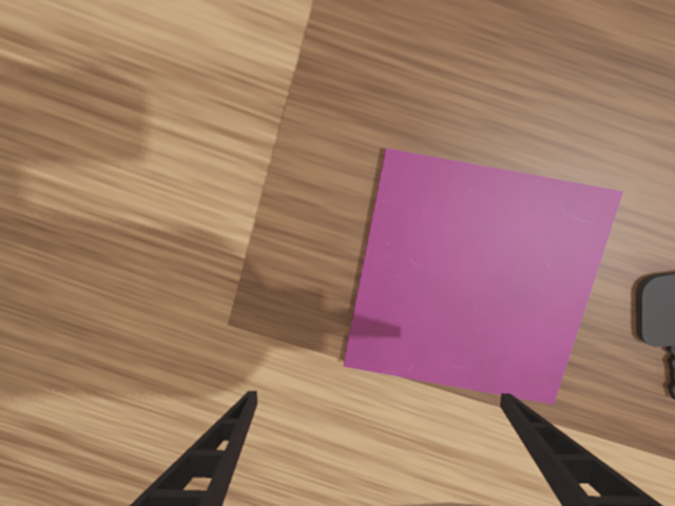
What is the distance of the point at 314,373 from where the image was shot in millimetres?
151

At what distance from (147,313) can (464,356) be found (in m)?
0.127

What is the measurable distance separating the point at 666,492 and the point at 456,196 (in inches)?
6.24

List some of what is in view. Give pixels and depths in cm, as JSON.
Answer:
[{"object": "tile", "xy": [477, 275], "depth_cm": 13.7}]

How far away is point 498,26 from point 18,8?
166 mm

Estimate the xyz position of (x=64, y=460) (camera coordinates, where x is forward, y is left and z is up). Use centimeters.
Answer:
(16.3, 12.1, -9.2)

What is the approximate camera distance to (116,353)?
0.153m

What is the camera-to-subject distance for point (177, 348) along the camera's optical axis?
151 millimetres

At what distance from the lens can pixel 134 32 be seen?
0.422 feet

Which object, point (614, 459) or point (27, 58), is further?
point (614, 459)

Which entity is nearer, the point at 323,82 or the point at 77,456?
the point at 323,82

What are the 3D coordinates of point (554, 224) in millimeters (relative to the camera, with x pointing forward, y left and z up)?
(133, -78, 10)

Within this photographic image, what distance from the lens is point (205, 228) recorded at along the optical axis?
0.141 meters

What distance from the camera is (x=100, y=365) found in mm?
154

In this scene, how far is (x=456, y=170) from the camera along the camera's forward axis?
0.427 feet

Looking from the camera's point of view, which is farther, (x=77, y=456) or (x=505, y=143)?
(x=77, y=456)

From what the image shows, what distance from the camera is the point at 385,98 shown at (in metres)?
0.129

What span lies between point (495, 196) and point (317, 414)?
0.367 feet
